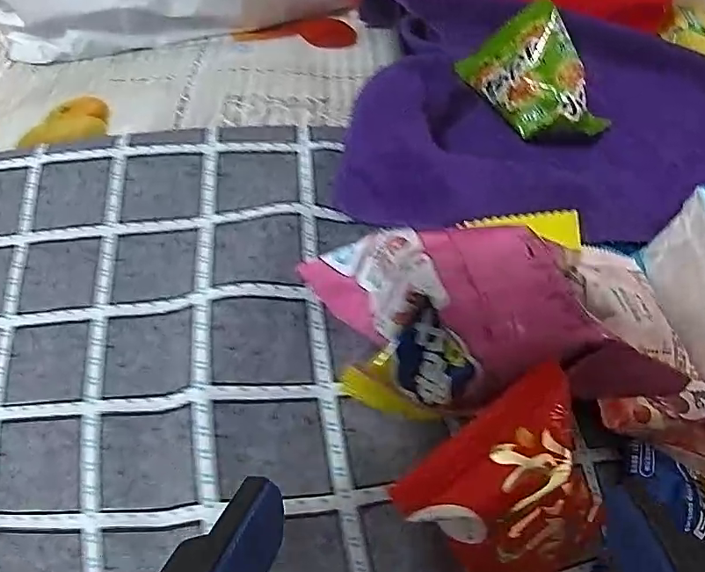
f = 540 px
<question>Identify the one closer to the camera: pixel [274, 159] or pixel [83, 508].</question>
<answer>Pixel [83, 508].</answer>
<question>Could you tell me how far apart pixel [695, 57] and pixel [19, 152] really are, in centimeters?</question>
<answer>46.1 cm.</answer>
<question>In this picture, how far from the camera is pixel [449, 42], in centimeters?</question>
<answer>33.3 cm.</answer>
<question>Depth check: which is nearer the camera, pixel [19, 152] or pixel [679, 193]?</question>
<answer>Pixel [19, 152].</answer>
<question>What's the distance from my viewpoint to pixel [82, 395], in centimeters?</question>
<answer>17.0 cm.</answer>
